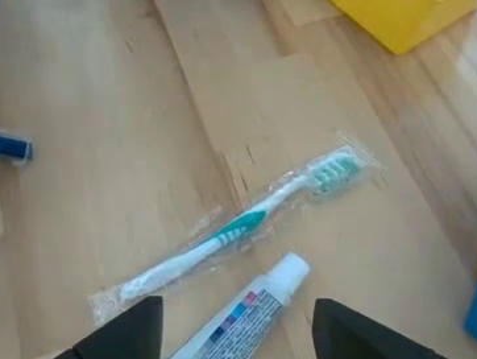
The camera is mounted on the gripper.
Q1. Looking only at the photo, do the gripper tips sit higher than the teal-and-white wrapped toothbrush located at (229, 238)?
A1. no

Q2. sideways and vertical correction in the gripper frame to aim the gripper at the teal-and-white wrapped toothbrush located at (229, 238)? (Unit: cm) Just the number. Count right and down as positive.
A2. 0.3, 3.0

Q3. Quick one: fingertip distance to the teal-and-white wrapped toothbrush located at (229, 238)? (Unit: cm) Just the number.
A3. 13.8

